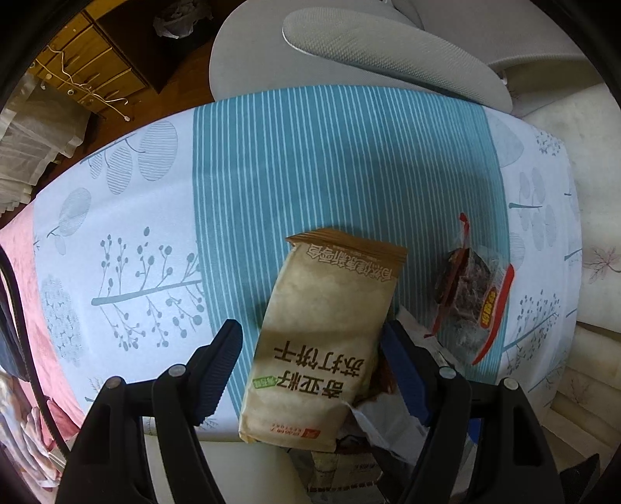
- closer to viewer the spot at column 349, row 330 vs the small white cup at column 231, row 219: not found
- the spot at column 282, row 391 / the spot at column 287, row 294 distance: 5 centimeters
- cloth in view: yes
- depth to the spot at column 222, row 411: 14 centimeters
